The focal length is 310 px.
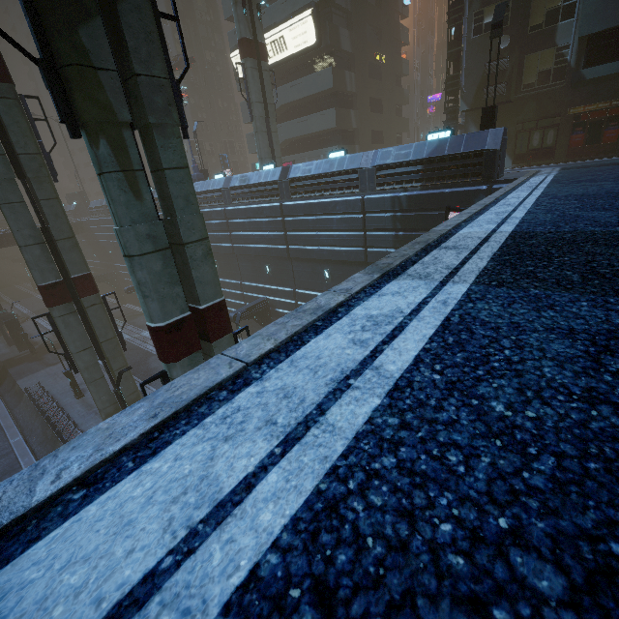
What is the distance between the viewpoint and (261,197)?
2186 cm

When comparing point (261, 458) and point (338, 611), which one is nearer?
point (338, 611)

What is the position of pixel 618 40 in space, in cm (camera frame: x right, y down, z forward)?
(1561, -1361, 1563)

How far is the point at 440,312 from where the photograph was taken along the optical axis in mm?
2242

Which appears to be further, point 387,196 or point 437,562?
point 387,196

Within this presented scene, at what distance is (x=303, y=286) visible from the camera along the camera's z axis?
22062 mm

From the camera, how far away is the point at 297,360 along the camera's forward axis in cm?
194

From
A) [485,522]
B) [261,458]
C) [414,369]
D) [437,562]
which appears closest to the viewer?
[437,562]

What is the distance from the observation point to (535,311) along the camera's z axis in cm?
208

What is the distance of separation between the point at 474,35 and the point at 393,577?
92.7ft

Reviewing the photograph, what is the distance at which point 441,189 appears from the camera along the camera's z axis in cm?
1441

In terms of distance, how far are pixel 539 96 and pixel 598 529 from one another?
91.1 feet

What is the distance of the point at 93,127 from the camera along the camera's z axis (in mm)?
6164

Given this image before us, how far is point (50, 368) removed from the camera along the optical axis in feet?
95.0

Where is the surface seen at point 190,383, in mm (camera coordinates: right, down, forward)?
(-681, 422, 1766)

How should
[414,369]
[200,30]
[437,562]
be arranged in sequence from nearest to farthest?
[437,562], [414,369], [200,30]

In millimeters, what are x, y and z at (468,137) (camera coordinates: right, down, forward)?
(6944, -7493, 13508)

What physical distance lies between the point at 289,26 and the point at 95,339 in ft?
95.5

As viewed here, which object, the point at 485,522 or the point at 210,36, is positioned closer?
the point at 485,522

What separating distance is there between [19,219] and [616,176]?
21.6 m

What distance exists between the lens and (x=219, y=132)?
48.8m

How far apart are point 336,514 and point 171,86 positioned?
9.40 metres

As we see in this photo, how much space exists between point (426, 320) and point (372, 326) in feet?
1.21
